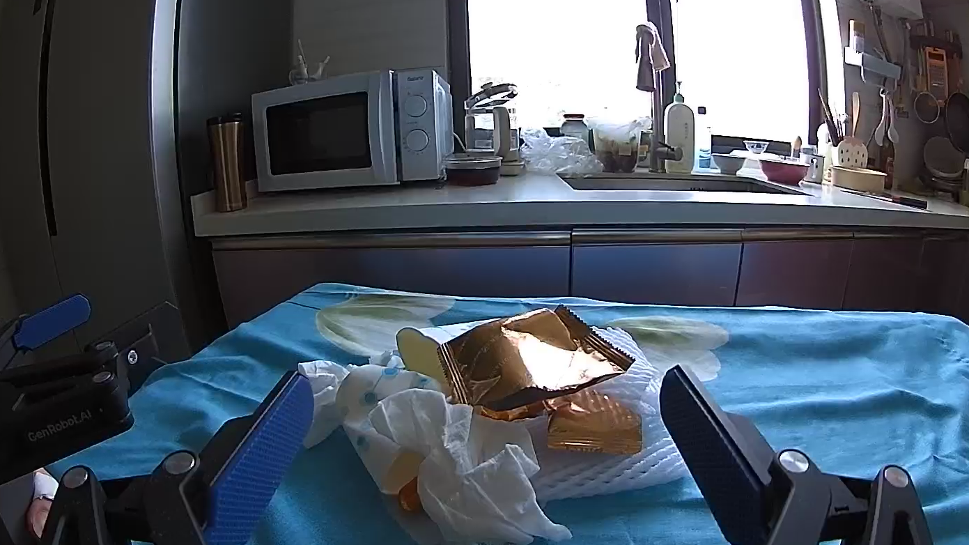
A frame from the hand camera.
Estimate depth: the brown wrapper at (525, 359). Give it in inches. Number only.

9.9

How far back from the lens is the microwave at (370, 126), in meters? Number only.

0.832

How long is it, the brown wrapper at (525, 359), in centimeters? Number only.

10.1

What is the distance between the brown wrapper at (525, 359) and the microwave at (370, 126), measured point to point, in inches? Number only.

28.2

